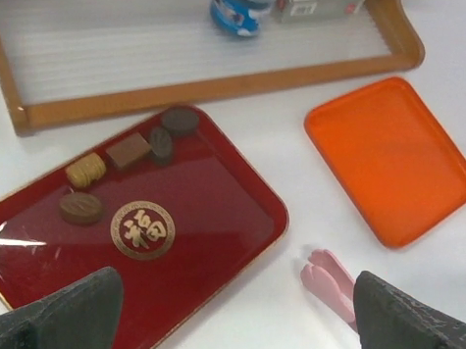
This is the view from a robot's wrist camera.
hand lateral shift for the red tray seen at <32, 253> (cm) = 17 left
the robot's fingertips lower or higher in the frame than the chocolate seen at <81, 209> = lower
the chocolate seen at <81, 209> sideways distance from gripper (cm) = 14 left
